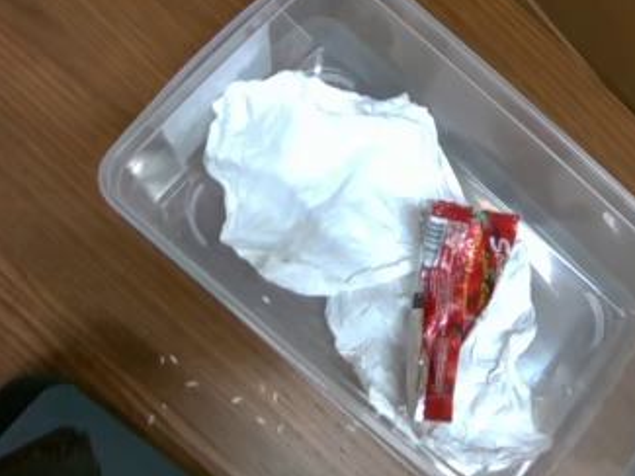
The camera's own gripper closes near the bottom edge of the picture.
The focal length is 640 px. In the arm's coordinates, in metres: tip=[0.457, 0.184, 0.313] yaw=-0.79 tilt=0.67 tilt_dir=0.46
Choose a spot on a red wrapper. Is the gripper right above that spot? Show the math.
Red wrapper: pixel (469, 235)
Spot straight below the gripper: (276, 373)
Gap right in the image ≈ 0.114 m
Gap up in the image ≈ 0.088 m
Image right, in the arm's axes = (cos(yaw), sin(yaw)) = (cos(-0.79), sin(-0.79)) = (0.704, -0.710)
Image up, in the arm's axes = (-sin(yaw), cos(yaw)) = (0.710, 0.704)
Move = gap right × image right + gap up × image up = 0.114 × (0.704, -0.710) + 0.088 × (0.710, 0.704) = (0.143, -0.019) m
Goal = tip + move = (0.457, 0.184) + (0.143, -0.019) = (0.600, 0.165) m
Length of the move = √(0.143² + (-0.019)²) = 0.144 m
Lined up (within 0.02 m)? 0.144 ≥ 0.02, so no
